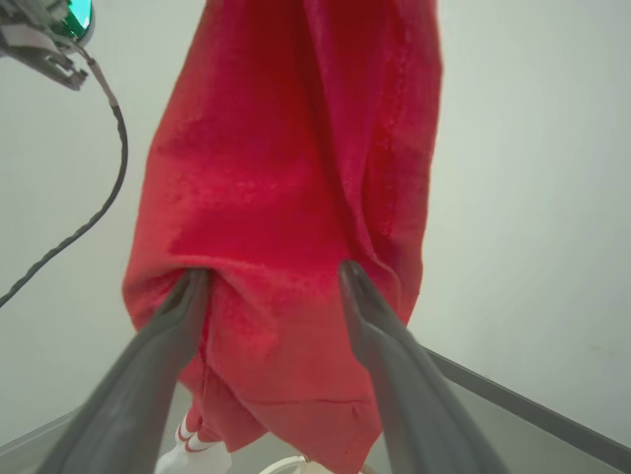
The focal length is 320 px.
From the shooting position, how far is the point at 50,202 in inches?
23.65

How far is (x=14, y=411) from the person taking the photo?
0.61 meters

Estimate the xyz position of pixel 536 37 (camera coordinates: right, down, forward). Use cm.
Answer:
(30.4, -27.4, 47.3)

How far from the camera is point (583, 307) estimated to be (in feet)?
1.69

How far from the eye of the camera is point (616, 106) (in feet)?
1.42

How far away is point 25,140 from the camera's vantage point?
0.56m

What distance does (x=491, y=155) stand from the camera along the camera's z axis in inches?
21.92

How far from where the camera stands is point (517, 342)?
1.984ft

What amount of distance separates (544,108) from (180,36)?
67.7 cm

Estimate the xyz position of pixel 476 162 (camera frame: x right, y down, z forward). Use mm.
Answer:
(273, -126, 577)

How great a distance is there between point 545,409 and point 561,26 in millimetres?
627

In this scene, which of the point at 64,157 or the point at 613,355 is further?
the point at 64,157

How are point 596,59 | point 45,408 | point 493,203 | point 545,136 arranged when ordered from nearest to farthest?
1. point 596,59
2. point 545,136
3. point 493,203
4. point 45,408

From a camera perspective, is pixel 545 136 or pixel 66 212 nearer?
pixel 545 136

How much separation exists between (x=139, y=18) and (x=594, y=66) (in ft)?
2.49

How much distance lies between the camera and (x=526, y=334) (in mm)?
590

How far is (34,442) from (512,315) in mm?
1029

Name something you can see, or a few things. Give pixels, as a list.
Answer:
- red fabric (287,165)
